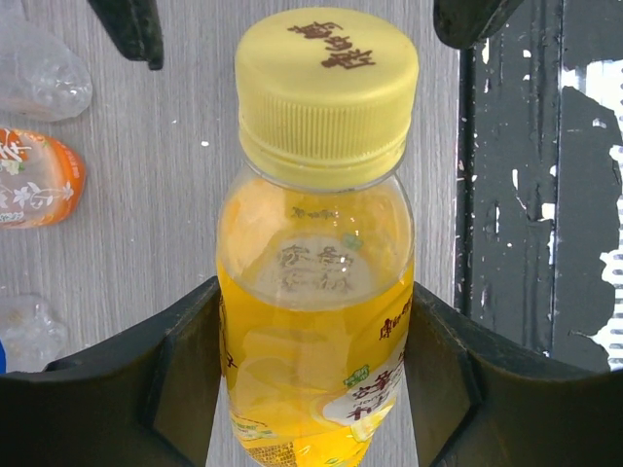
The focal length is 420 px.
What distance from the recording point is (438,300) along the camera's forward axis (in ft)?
0.391

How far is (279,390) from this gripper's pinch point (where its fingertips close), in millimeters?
44

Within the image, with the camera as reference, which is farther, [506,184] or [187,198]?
[187,198]

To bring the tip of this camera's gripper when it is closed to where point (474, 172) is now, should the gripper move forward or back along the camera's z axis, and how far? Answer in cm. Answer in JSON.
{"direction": "forward", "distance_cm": 15.6}

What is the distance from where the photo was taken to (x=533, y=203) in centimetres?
30.2

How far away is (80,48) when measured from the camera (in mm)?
328

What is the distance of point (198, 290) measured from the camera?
0.426 ft

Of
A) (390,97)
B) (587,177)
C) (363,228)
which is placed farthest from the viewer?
(587,177)

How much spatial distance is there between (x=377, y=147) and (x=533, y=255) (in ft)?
0.933

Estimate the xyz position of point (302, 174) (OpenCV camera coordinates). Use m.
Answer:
(-0.001, -0.010, 0.070)

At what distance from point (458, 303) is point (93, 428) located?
0.293m

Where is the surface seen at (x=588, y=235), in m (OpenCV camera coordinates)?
(0.200, 0.002, 0.297)

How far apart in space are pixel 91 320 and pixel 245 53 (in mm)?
341

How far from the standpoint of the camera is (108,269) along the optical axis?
13.35 inches

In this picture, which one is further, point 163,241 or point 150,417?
point 163,241

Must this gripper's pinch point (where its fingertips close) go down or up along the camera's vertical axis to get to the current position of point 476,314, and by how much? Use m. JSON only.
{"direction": "down", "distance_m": 0.042}

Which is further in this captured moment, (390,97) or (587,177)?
(587,177)

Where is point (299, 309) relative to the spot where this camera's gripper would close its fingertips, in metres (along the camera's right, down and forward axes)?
(-0.002, -0.002, -0.057)

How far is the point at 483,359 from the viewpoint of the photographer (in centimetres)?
7.6

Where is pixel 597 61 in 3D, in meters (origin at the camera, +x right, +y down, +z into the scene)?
(0.201, -0.121, 0.289)

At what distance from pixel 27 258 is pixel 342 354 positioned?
0.341 m

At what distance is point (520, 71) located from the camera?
296mm

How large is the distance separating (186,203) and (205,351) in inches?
9.03

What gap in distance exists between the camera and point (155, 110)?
32.6 cm

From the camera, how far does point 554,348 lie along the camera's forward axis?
306 millimetres

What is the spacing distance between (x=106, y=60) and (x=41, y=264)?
17.1 centimetres

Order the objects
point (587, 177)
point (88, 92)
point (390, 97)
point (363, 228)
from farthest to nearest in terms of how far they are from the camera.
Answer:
point (88, 92) → point (587, 177) → point (363, 228) → point (390, 97)
